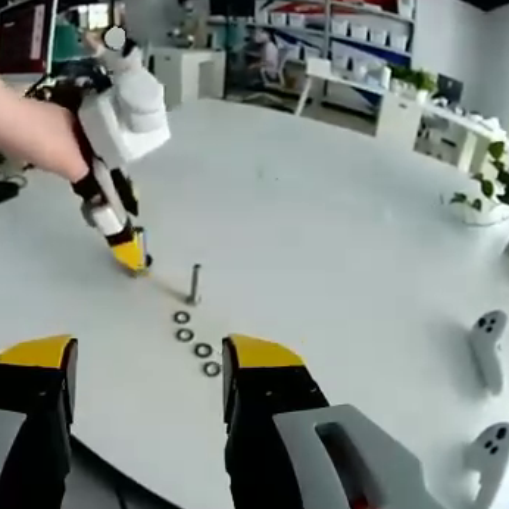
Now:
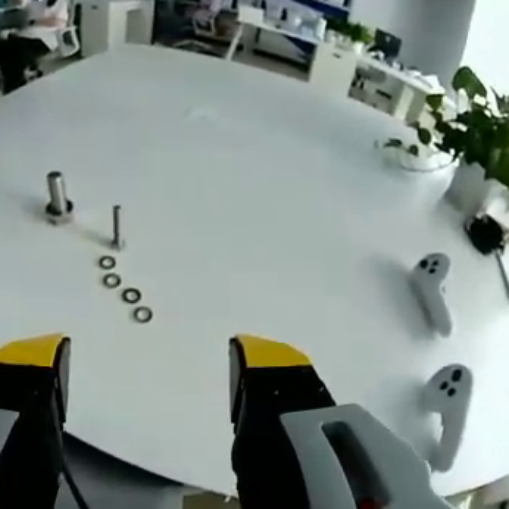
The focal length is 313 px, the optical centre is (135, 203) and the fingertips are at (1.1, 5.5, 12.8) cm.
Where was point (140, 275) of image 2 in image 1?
[212, 331]
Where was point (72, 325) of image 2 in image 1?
[139, 374]
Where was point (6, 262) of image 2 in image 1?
[82, 309]
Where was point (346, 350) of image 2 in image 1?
[398, 410]
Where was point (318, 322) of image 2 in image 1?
[375, 383]
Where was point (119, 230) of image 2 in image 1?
[197, 287]
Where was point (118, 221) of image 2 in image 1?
[196, 279]
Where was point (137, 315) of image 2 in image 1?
[207, 370]
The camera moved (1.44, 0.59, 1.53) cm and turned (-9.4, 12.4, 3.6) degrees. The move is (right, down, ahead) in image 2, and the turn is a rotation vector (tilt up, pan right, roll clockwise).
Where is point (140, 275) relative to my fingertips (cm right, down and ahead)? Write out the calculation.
In image 1: (212, 331)
Lens distortion: too large to triangulate
Depth by eye ≈ 32.8 cm
Right of the camera ≈ 0.6 cm
Down from the camera ≈ 7.7 cm
Offset = (right, down, depth) − fingertips = (0.6, 7.7, 32.8) − (1.1, 5.5, 12.8) = (-0.5, 2.2, 20.0) cm
Between the fingers? no
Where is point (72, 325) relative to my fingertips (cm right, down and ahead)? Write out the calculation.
In image 1: (139, 374)
Lens distortion: too large to triangulate
Depth by eye ≈ 27.9 cm
Right of the camera ≈ -6.0 cm
Down from the camera ≈ 11.7 cm
Offset = (right, down, depth) − fingertips = (-6.0, 11.7, 27.9) − (1.1, 5.5, 12.8) = (-7.1, 6.2, 15.1) cm
Between the fingers? no
